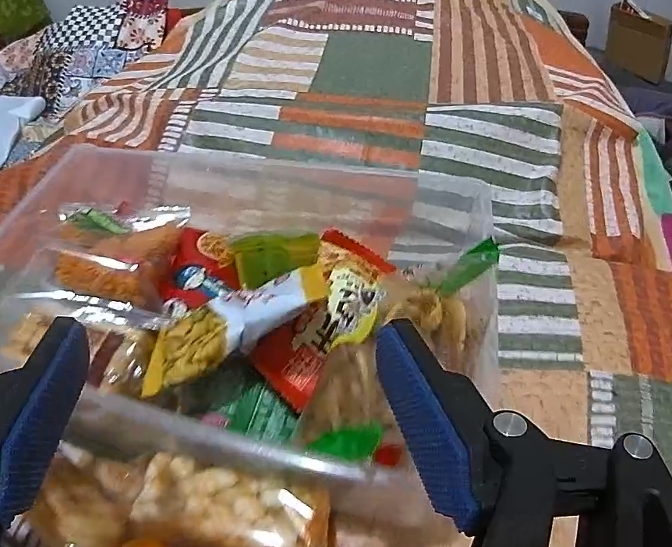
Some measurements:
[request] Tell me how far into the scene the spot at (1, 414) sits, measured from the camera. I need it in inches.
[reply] About 2.7 inches.
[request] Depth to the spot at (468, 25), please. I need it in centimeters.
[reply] About 46.5 centimeters.
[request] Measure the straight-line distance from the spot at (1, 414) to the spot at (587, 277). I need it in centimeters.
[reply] About 31.2 centimeters.
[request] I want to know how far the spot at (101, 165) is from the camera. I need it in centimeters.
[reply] About 27.6 centimeters.
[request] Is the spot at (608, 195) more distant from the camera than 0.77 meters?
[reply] No.
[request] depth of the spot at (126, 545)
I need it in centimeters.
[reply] About 16.6 centimeters.
